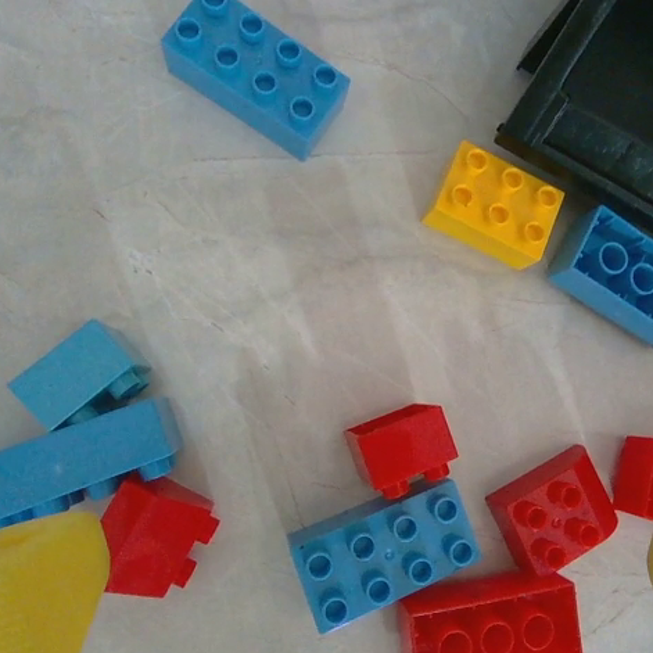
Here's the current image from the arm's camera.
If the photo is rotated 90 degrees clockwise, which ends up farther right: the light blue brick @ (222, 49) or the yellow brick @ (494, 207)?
the light blue brick

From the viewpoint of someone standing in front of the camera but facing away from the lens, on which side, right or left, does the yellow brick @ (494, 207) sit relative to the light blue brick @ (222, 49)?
right

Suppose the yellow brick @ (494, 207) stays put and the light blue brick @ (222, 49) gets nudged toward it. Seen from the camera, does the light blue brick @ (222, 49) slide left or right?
right

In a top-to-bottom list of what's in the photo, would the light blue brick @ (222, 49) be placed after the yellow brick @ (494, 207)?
no

